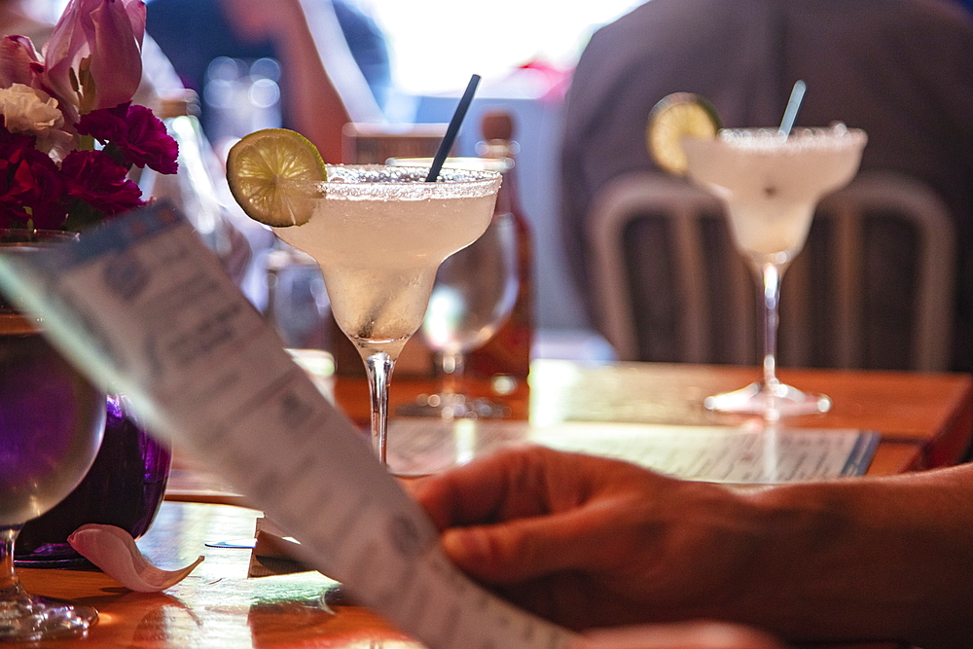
Give the 3D distance separating the glass foot located at <769, 401> and the bottle located at <521, 322>. Give it in m. Answer in JSON. -> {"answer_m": 0.186}
Of the purple glass vase and the second margarita glass located at <773, 227>, which sits deeper in the scene? Answer in JSON. -> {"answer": "second margarita glass"}
Order the glass foot located at <769, 401> and the black drinking straw located at <452, 129> by distance to the camera: which is closest? Answer in JSON. -> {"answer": "black drinking straw"}
How much farther from the camera is the spot at pixel <644, 177> than the margarita glass located at <387, 253>? Give it in m. Answer in JSON. -> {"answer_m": 0.720}
distance from camera to the bottle located at <521, 322>? Give it in m. Answer in JSON. -> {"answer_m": 1.285}
How far does the spot at pixel <82, 54> lie from the point of view of this shot? Give it in m. Answer in JSON. -> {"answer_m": 0.820}
